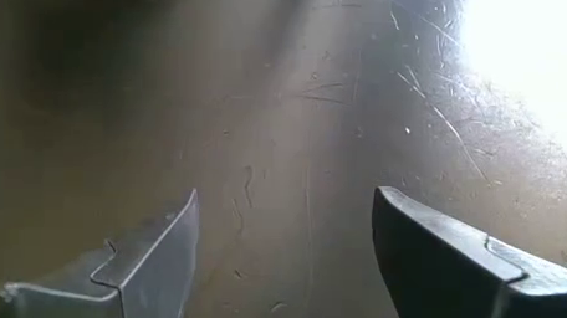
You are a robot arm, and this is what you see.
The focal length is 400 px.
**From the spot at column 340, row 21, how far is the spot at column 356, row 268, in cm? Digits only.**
14.4

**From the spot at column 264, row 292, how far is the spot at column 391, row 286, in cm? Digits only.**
7.0

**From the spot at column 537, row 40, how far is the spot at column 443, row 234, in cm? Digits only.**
26.3

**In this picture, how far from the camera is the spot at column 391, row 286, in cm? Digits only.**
9.8

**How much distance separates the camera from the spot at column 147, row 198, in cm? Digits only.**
15.9

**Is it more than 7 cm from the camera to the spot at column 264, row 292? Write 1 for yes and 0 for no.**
1

